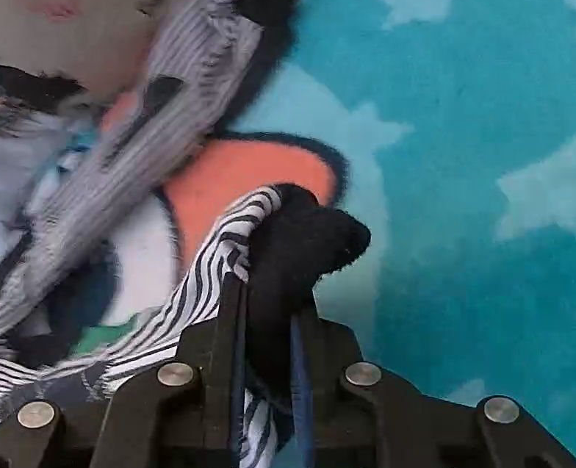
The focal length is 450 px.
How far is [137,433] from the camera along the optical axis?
6.6 cm

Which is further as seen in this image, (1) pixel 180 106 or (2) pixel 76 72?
(2) pixel 76 72

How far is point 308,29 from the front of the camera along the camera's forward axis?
0.286m

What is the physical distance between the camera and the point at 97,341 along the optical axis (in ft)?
0.923

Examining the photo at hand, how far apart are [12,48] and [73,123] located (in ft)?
0.478

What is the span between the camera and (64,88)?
35.7cm

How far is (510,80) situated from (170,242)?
222 millimetres

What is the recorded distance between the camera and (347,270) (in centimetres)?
20.6

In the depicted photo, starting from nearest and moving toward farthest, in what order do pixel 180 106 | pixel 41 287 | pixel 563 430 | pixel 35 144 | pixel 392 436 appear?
pixel 392 436, pixel 563 430, pixel 180 106, pixel 41 287, pixel 35 144

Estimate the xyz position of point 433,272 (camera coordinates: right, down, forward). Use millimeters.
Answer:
(60, 17, 181)

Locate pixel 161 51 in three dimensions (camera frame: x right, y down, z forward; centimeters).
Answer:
(-10.0, -14.2, 32.5)

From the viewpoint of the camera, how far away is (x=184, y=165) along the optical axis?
0.307 metres

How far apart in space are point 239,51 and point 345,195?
0.451 feet

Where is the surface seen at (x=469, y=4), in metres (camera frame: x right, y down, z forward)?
(0.105, -0.125, 0.217)

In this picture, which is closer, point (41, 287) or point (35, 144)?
point (41, 287)

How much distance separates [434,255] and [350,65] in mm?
131

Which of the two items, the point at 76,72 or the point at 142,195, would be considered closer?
the point at 142,195

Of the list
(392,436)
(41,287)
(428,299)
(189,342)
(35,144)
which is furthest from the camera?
(35,144)

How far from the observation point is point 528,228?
16.2cm

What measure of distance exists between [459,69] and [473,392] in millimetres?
154

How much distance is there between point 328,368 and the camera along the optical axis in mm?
88

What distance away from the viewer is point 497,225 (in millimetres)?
171

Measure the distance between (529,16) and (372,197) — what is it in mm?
129
